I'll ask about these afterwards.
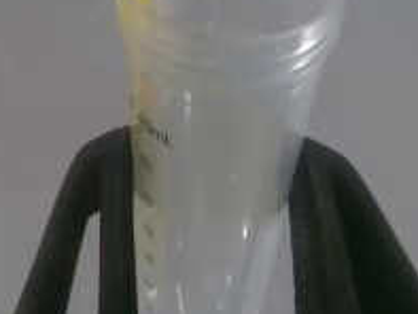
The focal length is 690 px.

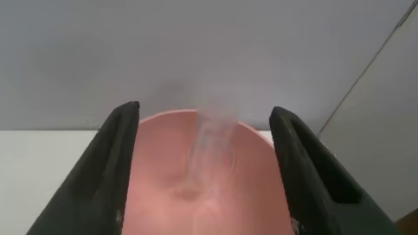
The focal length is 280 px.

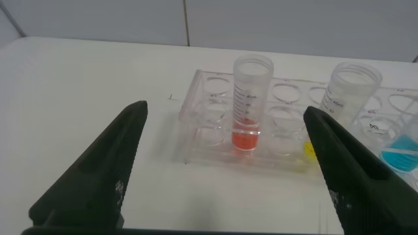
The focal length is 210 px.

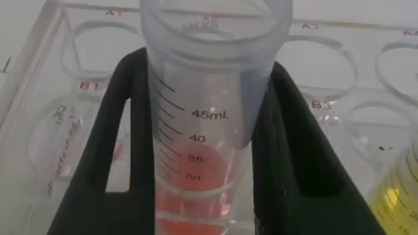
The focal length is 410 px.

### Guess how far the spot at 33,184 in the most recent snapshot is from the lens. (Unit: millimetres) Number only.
182

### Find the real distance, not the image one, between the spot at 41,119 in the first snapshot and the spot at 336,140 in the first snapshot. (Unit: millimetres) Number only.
142

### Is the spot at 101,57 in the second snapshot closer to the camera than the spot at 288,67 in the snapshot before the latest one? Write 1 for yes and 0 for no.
1

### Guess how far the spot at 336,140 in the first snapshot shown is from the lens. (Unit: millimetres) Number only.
341

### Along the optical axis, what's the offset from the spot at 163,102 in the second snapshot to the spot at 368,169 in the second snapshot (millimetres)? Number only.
93

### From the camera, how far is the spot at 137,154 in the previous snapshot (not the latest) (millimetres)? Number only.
253

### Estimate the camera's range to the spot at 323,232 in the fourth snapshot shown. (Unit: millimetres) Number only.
75

